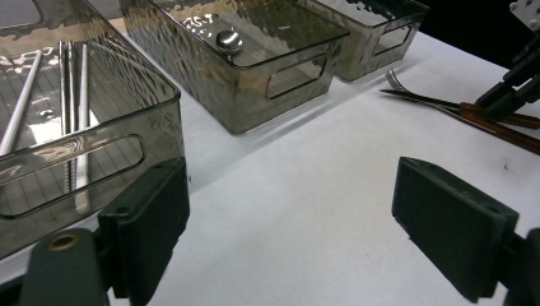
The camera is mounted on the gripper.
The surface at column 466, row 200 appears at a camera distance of 6.9 centimetres.
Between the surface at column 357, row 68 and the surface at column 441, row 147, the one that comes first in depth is the surface at column 441, row 147.
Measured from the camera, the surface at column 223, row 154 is 25.8 centimetres away.
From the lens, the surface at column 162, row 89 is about 20.9 centimetres away.
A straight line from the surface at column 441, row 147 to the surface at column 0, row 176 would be 36.7 centimetres long.
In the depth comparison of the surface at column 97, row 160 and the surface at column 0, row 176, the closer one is the surface at column 0, row 176.
